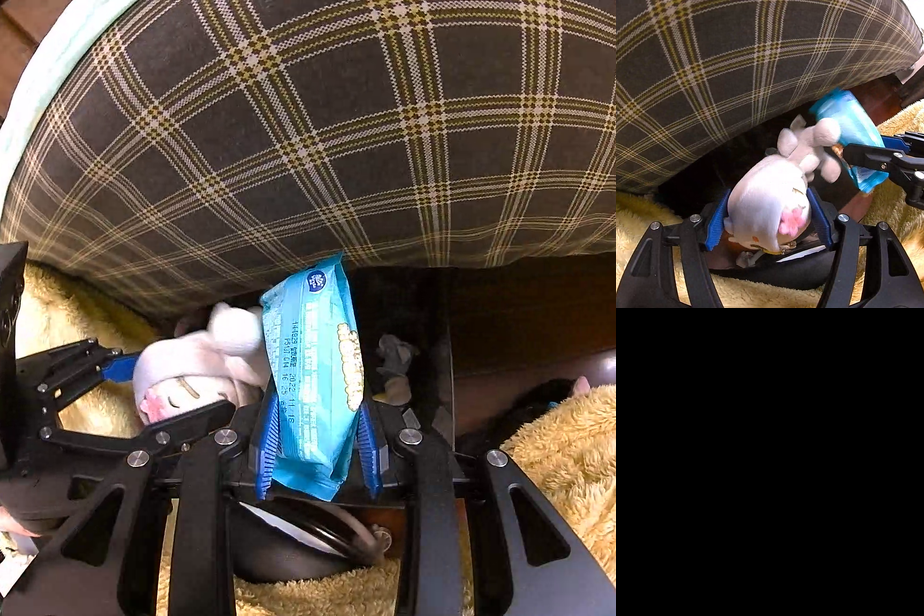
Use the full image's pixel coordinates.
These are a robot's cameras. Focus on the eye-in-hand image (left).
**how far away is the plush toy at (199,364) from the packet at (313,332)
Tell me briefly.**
Somewhere around 0.079m.

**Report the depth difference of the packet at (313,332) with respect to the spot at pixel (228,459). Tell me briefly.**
By about 0.034m.

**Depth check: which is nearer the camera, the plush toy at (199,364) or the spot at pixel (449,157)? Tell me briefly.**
The spot at pixel (449,157).

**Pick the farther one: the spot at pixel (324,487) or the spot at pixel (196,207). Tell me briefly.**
The spot at pixel (196,207), I'd say.

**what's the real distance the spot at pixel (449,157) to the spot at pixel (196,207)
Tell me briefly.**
It comes to 0.122m.

